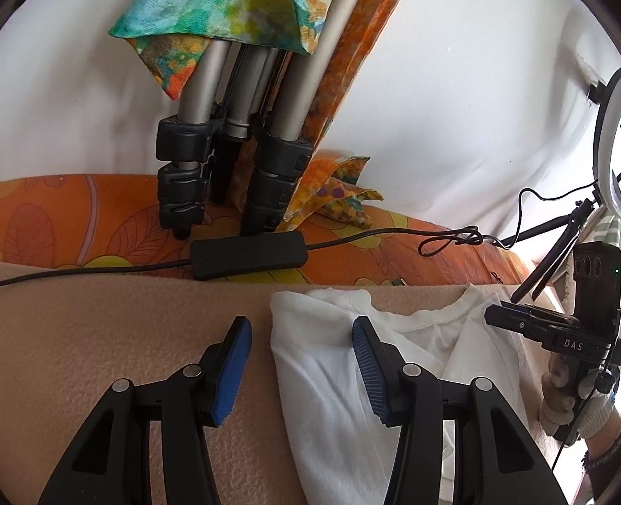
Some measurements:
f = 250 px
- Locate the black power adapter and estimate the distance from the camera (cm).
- (248, 255), 14.2cm
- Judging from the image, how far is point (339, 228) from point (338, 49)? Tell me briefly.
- About 13.9cm, straight-line.
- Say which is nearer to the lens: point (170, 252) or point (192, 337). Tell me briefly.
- Going with point (192, 337).
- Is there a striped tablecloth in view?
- nope
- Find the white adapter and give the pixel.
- I don't see any white adapter in this image.
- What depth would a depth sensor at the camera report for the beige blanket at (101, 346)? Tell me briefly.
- It's 8.6cm away.
